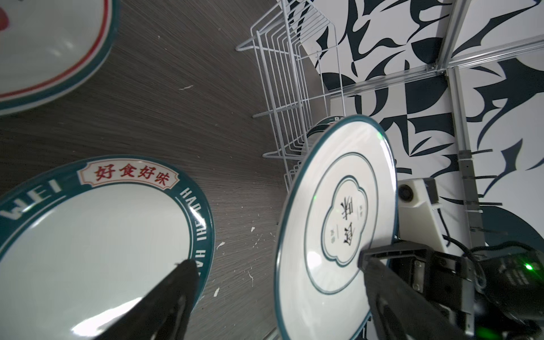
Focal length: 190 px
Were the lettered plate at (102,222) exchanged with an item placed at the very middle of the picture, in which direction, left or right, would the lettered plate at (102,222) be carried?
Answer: right
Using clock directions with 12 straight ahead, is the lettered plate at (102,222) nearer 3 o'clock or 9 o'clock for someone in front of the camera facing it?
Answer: 3 o'clock
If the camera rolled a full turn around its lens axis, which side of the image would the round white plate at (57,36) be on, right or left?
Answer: left
